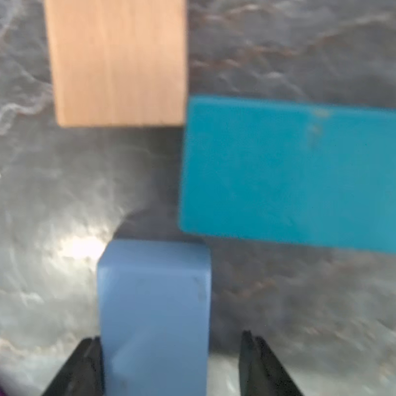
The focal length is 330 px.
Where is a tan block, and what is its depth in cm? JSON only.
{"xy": [114, 5], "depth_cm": 6.7}
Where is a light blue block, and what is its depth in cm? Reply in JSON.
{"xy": [153, 344], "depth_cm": 8.7}
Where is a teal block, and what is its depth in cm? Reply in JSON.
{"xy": [321, 177], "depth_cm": 7.3}
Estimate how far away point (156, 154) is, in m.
0.09
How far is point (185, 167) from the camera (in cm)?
7.5
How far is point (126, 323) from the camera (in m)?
0.09
